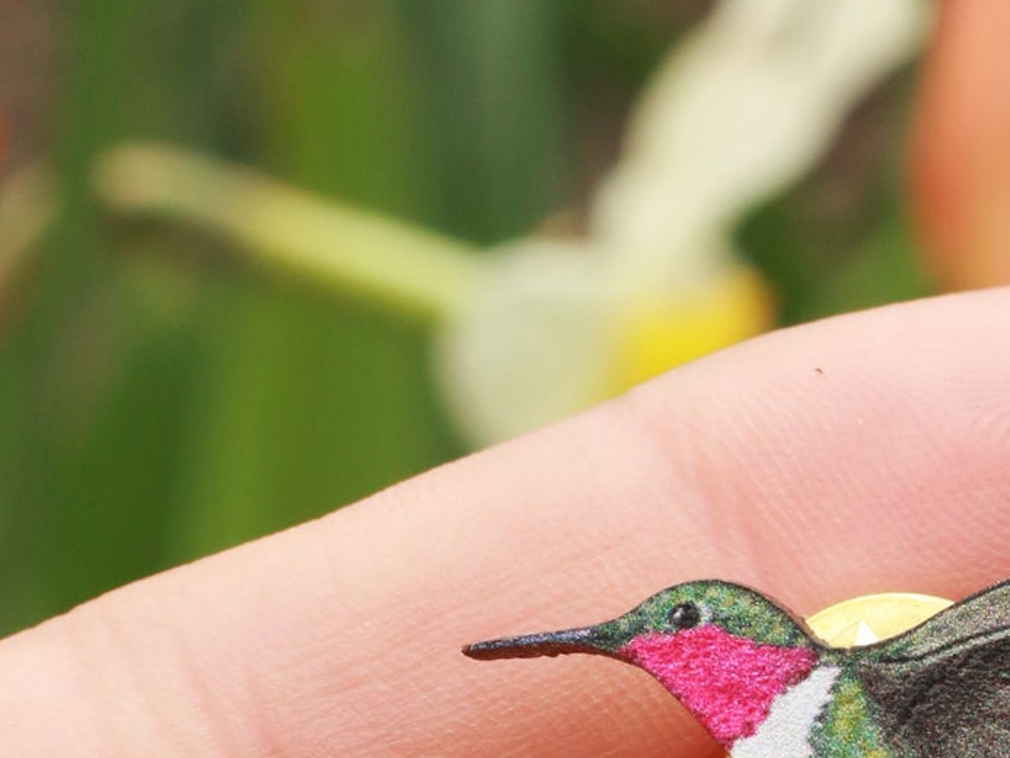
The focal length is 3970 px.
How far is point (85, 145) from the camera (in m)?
0.189
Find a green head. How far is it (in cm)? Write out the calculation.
Location: (693, 649)
Edges: (465, 646), (813, 662)
Span in pixels = √((813 - 465)² + (662 - 646)²) = 348 px
Actual span ≈ 1.5 cm
Depth = focal length × actual span / span in pixels = 3970 × 1.5 / 348 = 17.1 cm
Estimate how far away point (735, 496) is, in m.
0.179
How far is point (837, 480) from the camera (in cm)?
17.8
